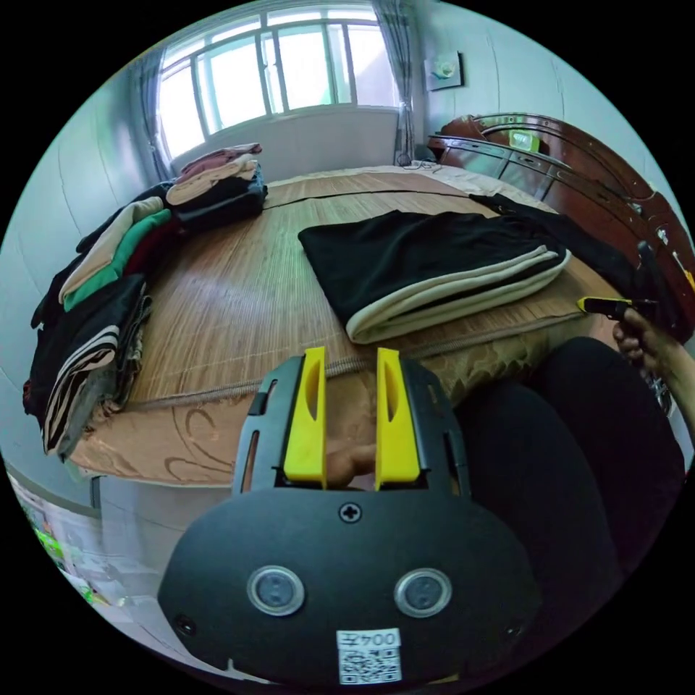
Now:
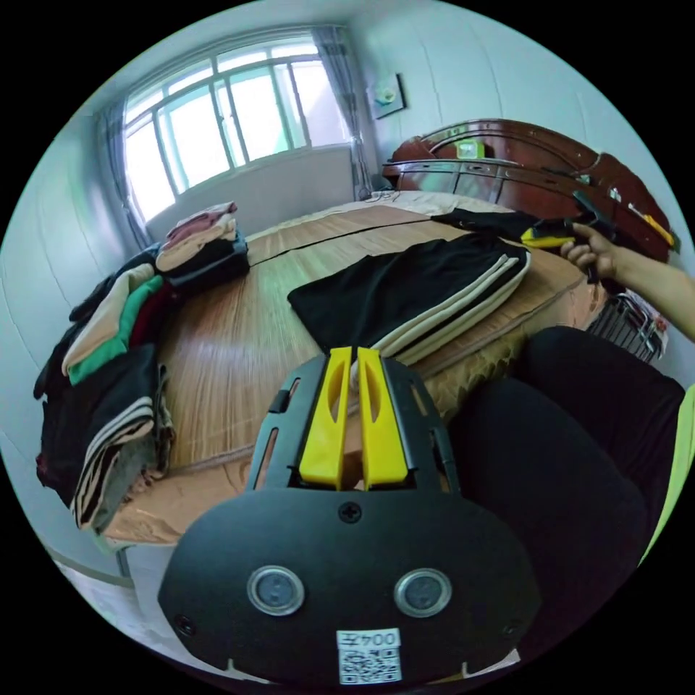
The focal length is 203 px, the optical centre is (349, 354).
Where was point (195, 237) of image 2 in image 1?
[209, 173]
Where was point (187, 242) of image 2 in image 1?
[200, 177]
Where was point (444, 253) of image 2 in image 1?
[480, 228]
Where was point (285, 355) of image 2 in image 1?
[266, 298]
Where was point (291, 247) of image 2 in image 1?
[311, 195]
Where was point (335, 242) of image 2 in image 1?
[358, 197]
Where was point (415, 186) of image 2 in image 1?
[459, 163]
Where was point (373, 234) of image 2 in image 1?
[403, 197]
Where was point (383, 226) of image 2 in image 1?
[415, 191]
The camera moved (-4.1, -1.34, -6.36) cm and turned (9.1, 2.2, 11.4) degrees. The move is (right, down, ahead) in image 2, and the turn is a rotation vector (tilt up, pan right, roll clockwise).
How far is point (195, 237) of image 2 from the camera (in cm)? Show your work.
Same point in image 1: (209, 173)
Lens distortion: too large to triangulate
Depth by eye ≈ 61.5 cm
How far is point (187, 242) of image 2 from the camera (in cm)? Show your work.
Same point in image 1: (200, 177)
Lens distortion: too large to triangulate
Depth by eye ≈ 60.6 cm
